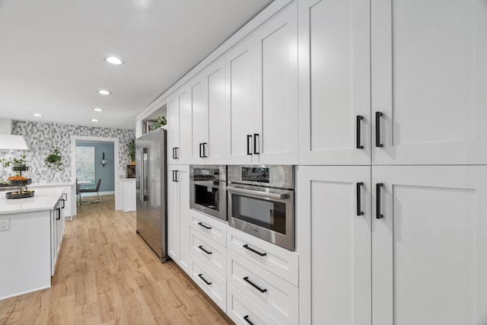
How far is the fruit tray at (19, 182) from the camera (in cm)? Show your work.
Opposite edges: (8, 181), (31, 182)
Physical size ≈ 32.0 cm
Size in pixels = √((31 − 8)² + (182 − 181)²) = 23 px
Focal length ≈ 240 px
Distance = focal length × physical size ÷ size in pixels = 240 × 32.0 ÷ 23 = 333.9 cm
